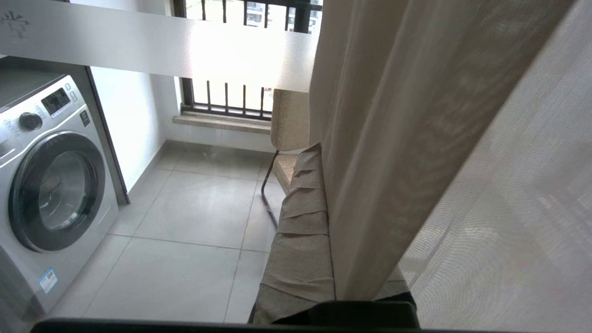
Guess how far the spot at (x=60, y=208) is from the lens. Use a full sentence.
From the look of it, the spot at (x=60, y=208) is 1.14 meters from the camera.
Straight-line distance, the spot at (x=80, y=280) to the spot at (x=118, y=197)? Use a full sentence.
The spot at (x=118, y=197) lies at a distance from the spot at (x=80, y=280) of about 0.43 meters.
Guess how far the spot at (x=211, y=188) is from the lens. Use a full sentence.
Along the camera's viewing axis, the spot at (x=211, y=188) is 1.84 meters out.
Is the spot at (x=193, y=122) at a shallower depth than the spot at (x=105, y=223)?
no
